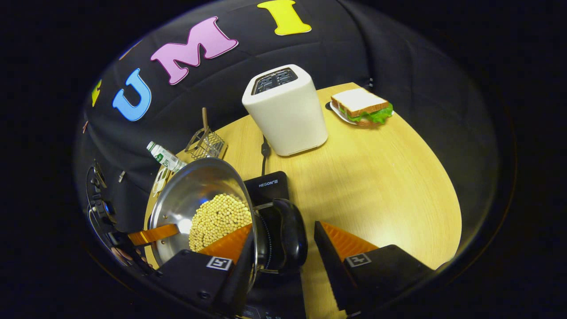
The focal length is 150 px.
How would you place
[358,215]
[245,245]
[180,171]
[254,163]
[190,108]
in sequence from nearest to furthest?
1. [245,245]
2. [358,215]
3. [180,171]
4. [254,163]
5. [190,108]

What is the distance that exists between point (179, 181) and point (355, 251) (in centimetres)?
29.6

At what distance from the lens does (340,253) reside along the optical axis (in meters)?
0.077

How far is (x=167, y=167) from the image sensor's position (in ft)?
1.342

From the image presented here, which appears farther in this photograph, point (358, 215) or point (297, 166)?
point (297, 166)

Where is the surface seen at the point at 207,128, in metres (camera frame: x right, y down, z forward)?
(-0.231, -0.117, 0.377)

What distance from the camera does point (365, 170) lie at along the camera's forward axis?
0.718ft

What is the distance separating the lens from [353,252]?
7.4 centimetres

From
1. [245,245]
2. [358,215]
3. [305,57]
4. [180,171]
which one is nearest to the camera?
[245,245]

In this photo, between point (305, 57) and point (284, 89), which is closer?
point (284, 89)

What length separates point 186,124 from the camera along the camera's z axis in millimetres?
621

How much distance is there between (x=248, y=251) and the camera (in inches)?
3.44

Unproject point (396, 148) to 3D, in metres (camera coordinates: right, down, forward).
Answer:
(0.217, -0.032, 0.213)

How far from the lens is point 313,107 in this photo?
21.3 centimetres

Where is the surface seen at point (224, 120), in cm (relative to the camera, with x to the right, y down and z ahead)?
(-30.9, -24.9, 67.1)

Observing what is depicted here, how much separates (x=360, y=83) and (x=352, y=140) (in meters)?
0.600

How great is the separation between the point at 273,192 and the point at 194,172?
148 millimetres

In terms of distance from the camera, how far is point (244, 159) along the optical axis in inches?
14.64

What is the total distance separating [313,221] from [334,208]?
0.039 meters

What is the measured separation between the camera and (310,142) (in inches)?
10.73

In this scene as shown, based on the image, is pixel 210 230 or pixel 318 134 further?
pixel 318 134

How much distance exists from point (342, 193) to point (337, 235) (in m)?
0.120

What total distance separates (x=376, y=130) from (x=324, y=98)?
0.220 meters
